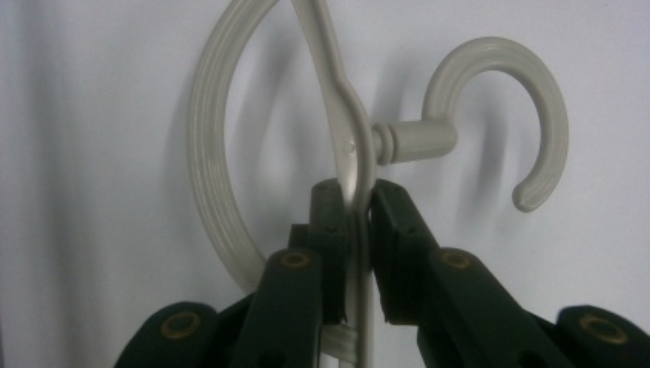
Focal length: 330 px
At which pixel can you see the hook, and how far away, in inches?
<497, 55>, 3.8 inches
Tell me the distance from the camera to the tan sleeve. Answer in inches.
I can't find the tan sleeve in this picture.
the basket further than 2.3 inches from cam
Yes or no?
The camera can't see the basket from here.
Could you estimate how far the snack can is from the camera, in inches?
I don't see a snack can.
